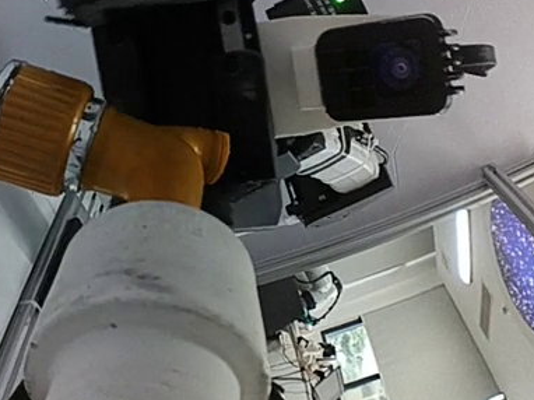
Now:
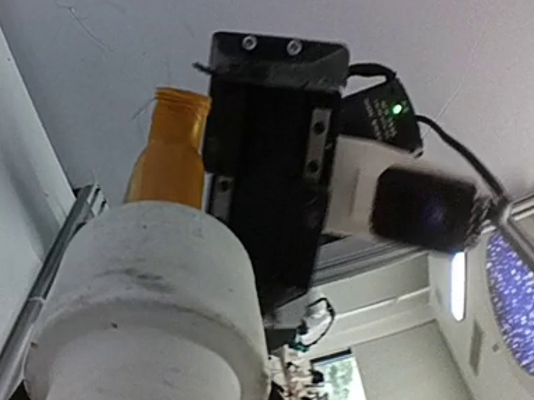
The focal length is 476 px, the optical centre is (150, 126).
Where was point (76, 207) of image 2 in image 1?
[65, 202]
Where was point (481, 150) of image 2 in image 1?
[480, 117]
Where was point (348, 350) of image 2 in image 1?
[359, 319]
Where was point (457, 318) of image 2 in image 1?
[465, 282]
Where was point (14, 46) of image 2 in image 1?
out of view
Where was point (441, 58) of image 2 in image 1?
hidden
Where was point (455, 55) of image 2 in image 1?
[447, 20]
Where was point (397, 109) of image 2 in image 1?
moved
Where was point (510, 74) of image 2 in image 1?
[507, 38]
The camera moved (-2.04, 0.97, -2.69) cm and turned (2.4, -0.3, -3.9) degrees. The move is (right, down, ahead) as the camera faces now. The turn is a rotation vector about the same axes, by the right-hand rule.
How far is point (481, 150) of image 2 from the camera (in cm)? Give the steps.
In image 1: (480, 117)
Lens distortion: too large to triangulate
Estimated depth ≈ 73.3 cm
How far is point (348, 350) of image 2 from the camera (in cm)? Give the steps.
In image 1: (359, 319)
Lens distortion: too large to triangulate
Estimated depth ≈ 487.2 cm
